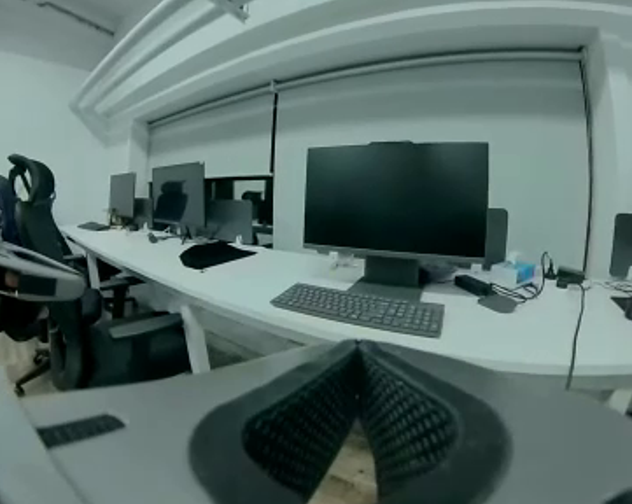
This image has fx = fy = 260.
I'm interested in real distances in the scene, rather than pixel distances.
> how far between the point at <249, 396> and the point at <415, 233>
0.680 m.
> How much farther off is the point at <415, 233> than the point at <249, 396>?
0.609 m.
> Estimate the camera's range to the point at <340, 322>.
0.599 m.
